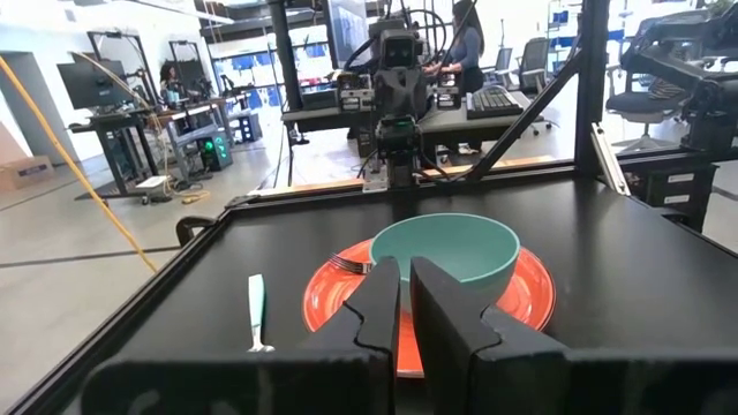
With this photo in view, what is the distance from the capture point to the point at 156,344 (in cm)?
41.7

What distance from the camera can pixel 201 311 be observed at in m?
0.47

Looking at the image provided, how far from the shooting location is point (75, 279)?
2.35 meters

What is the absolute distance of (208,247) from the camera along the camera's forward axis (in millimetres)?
643

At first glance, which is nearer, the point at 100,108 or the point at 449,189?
the point at 449,189

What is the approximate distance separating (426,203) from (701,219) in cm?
54.1

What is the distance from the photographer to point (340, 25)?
3.485 feet

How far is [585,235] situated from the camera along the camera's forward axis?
19.79 inches

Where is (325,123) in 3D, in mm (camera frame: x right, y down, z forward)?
(-141, -267, 1146)

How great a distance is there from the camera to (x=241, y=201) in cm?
79.9

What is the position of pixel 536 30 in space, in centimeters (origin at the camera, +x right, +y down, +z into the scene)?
(171.9, -188.1, 386.1)

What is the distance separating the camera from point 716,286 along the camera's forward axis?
0.37 m

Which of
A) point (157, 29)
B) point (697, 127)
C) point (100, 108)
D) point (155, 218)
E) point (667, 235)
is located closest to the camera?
point (667, 235)

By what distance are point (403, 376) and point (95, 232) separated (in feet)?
11.91

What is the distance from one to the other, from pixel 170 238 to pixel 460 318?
306.8 cm

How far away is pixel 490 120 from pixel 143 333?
0.93 meters

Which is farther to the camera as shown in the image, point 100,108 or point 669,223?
point 100,108
